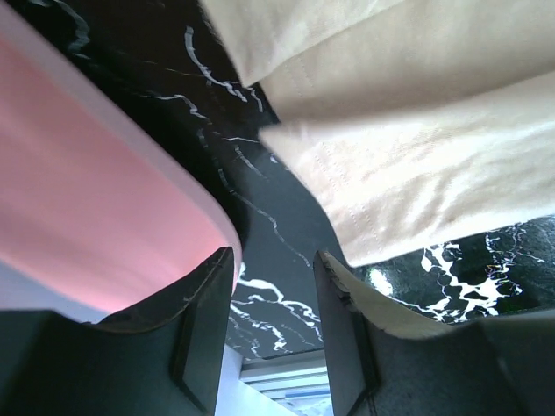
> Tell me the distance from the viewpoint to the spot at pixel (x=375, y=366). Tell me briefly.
0.064 meters, roughly.
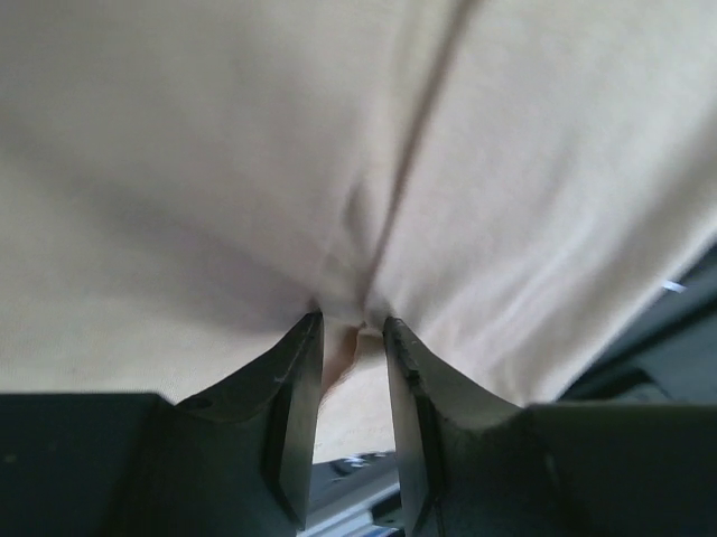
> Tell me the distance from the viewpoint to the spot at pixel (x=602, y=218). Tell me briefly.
0.152 meters, roughly.
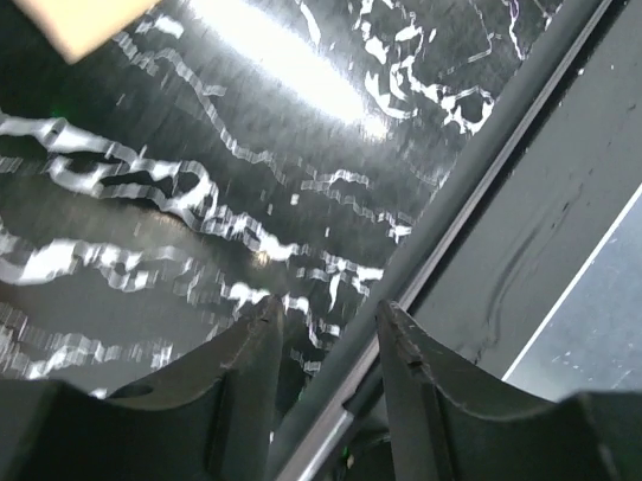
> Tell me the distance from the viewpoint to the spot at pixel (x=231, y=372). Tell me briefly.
0.085 meters, roughly.
